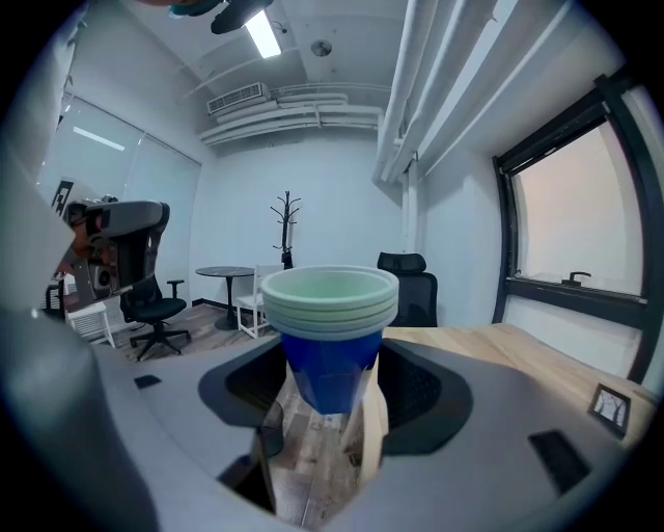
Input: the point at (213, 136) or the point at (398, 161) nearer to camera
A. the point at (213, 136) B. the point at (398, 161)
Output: B. the point at (398, 161)
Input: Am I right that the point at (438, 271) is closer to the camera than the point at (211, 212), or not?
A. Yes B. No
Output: A. Yes
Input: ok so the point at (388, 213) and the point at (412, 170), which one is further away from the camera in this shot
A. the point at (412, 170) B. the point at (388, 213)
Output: B. the point at (388, 213)
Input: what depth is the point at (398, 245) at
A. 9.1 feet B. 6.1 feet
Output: B. 6.1 feet
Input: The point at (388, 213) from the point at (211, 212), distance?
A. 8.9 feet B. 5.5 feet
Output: A. 8.9 feet
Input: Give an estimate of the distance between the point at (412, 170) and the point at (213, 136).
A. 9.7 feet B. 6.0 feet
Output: A. 9.7 feet
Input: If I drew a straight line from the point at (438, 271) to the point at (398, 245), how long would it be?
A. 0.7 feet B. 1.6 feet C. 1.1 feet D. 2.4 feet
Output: D. 2.4 feet
